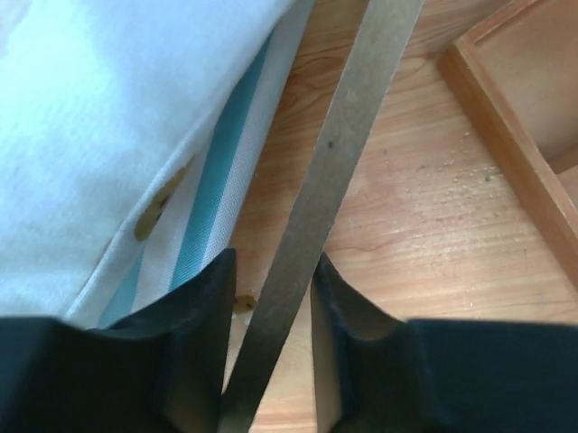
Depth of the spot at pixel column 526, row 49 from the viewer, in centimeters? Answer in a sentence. Relative to the camera, the spot at pixel column 526, row 49 sits at a depth of 21 cm.
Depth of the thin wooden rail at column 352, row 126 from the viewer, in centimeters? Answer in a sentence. Relative to the camera, the thin wooden rail at column 352, row 126 sits at a depth of 9 cm.
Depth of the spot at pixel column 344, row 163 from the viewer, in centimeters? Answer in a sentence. Relative to the camera, the spot at pixel column 344, row 163 sits at a depth of 10 cm.
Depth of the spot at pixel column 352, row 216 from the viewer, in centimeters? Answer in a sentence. Relative to the camera, the spot at pixel column 352, row 216 sits at a depth of 24 cm.
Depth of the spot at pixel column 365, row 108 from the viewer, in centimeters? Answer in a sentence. Relative to the camera, the spot at pixel column 365, row 108 sits at a depth of 9 cm.
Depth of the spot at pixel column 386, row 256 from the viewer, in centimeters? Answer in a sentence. Relative to the camera, the spot at pixel column 386, row 256 sits at a depth of 24 cm.
